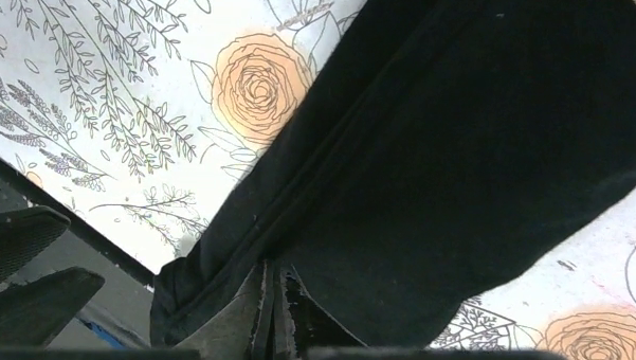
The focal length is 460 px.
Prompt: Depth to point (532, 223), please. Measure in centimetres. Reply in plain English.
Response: Point (532, 223) is at a depth of 12.9 cm.

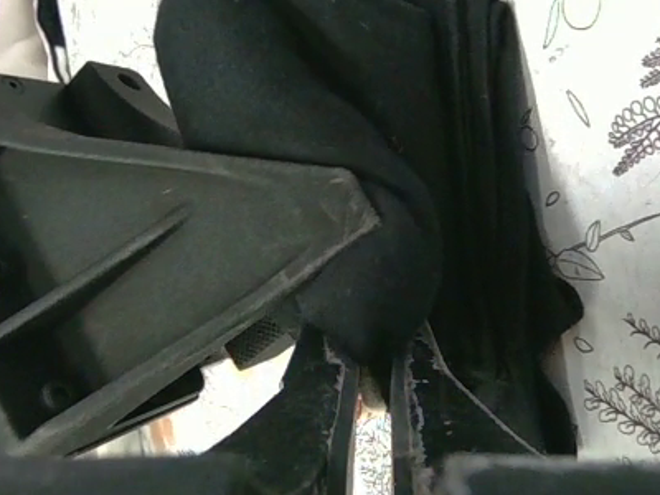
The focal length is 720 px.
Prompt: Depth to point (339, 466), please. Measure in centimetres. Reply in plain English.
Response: Point (339, 466) is at a depth of 7.7 cm.

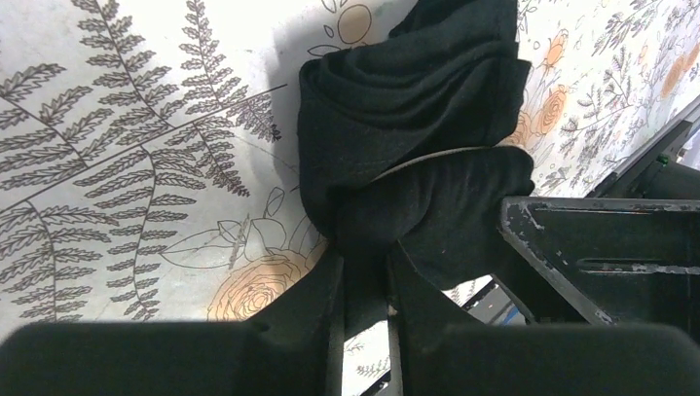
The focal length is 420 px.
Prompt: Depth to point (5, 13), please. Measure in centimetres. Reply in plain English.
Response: Point (5, 13) is at a depth of 7.7 cm.

